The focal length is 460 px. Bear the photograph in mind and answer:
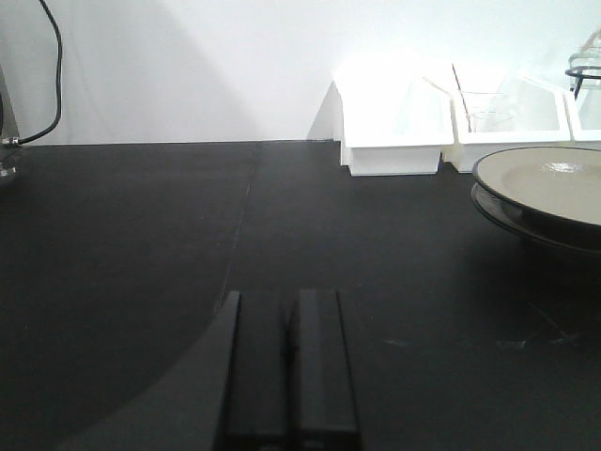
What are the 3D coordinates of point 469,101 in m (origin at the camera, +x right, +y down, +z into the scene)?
(0.323, -0.185, 0.835)

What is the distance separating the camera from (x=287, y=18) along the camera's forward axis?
0.820 m

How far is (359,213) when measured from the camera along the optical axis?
1.946 ft

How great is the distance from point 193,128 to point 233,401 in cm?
86.5

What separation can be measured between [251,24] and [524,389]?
0.710m

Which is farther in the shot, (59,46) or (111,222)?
(59,46)

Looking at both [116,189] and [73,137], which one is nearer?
[116,189]

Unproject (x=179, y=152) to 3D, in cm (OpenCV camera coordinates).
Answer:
(-19.8, -9.7, 85.0)

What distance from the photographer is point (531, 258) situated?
0.482m

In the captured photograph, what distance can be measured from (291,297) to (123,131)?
24.58 inches

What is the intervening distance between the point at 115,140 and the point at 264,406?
3.022ft

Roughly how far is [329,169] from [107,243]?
1.162 feet

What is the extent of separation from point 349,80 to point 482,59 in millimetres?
238

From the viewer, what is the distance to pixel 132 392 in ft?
1.116

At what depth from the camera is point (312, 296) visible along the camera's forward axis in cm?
10.8

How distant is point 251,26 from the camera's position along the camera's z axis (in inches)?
32.57

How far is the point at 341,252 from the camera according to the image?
506mm

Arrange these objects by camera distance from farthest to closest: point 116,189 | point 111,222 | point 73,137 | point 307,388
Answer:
point 73,137
point 116,189
point 111,222
point 307,388

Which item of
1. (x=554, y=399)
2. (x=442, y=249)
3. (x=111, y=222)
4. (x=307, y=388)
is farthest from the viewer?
(x=111, y=222)

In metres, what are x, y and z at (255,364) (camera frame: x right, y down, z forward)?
(-0.006, 0.030, 0.089)

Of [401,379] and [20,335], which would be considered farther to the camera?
[20,335]

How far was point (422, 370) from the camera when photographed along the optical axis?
13.48 inches

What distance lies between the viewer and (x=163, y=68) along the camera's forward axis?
86.0 centimetres
